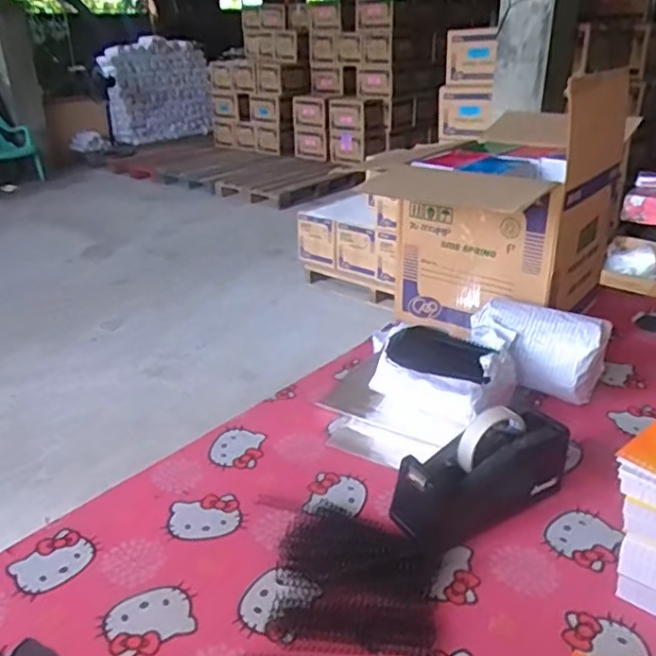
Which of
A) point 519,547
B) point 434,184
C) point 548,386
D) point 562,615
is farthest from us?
point 434,184

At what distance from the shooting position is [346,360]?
3.427ft

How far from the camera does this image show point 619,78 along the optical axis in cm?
98.9

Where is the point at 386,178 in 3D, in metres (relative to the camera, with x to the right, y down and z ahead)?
(0.103, -0.266, 1.092)

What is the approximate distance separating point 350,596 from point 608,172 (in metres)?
0.845

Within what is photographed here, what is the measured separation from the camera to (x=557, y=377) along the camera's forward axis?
87.2cm

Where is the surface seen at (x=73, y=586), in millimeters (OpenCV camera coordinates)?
(-261, 265, 630)

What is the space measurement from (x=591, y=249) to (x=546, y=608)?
0.694 metres

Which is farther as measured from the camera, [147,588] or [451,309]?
[451,309]

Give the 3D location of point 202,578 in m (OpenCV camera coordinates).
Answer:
(-0.129, 0.257, 0.632)

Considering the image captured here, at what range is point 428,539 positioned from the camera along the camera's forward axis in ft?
2.103

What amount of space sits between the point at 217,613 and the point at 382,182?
0.758 meters

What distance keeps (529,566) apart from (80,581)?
466mm

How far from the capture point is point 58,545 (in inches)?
26.62

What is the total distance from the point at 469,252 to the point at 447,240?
4.4 centimetres

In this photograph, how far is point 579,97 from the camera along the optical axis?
2.867 feet

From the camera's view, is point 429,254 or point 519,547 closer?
point 519,547

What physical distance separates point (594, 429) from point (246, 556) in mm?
513

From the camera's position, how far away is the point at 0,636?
1.874 feet

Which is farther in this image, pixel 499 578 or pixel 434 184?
pixel 434 184

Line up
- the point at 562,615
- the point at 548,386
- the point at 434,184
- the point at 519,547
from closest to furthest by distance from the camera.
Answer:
the point at 562,615 < the point at 519,547 < the point at 548,386 < the point at 434,184

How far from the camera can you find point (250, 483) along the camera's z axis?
76.2cm

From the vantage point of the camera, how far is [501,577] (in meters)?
0.628
